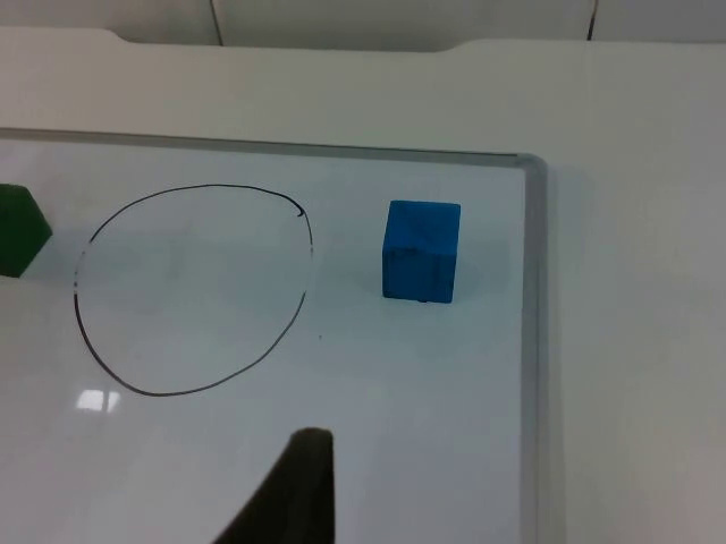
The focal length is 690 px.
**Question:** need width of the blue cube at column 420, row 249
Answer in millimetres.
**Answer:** roughly 47 mm

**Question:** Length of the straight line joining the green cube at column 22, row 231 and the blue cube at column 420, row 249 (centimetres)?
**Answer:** Close to 30.2 cm.

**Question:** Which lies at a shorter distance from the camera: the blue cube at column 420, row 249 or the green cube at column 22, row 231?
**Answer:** Should be the blue cube.

